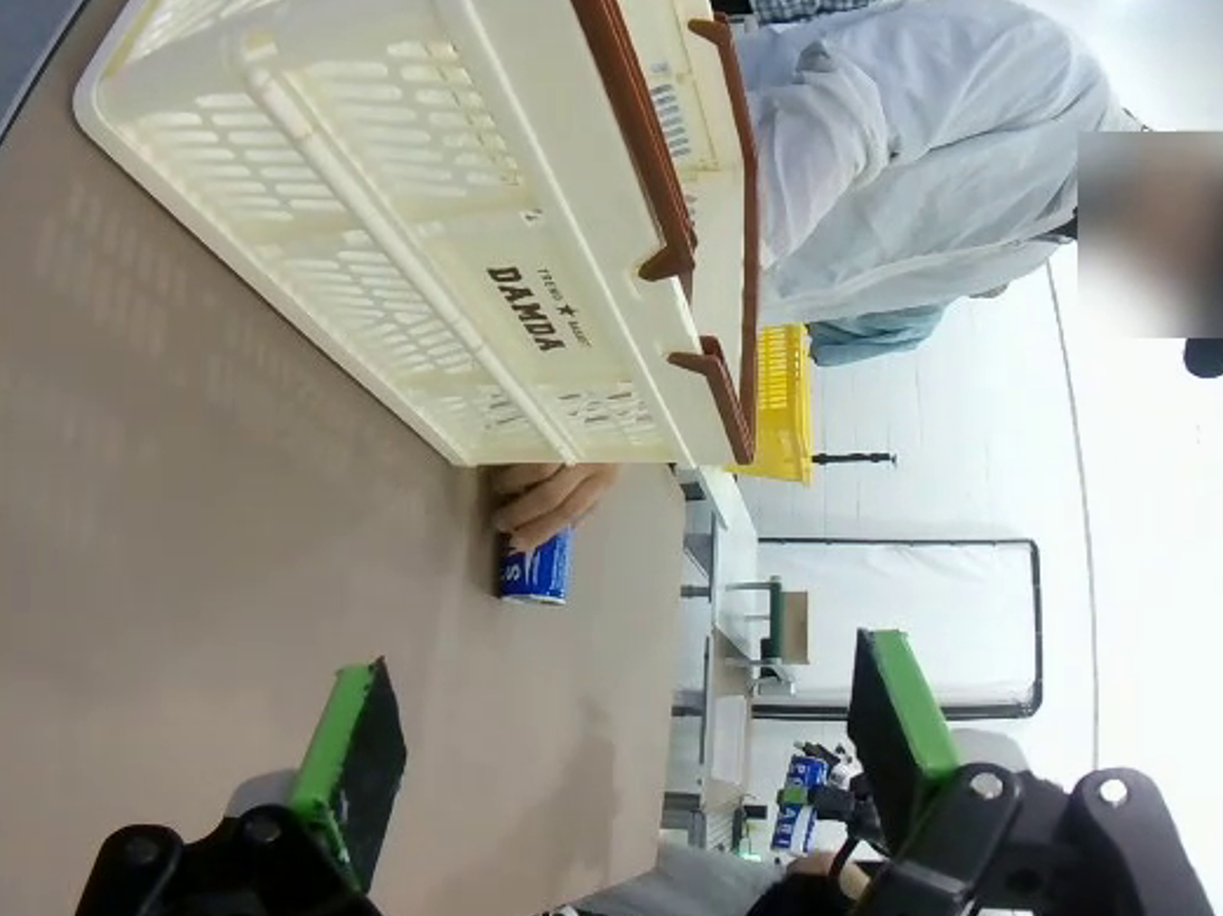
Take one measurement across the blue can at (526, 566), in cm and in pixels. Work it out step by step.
Real size ≈ 5.1 cm
Edges: (501, 566), (566, 566)
Apparent size = 566 − 501 = 65 px
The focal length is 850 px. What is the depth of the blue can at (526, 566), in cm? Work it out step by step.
Distance from the camera = focal length × real size / apparent size = 850 × 5.1 / 65 = 66.7 cm
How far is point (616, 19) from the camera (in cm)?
22.9
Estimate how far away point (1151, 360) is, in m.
4.157
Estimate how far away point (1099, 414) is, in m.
4.196
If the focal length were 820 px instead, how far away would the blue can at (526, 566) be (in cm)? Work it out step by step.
Distance from the camera = focal length × real size / apparent size = 820 × 5.1 / 65 = 64.3 cm
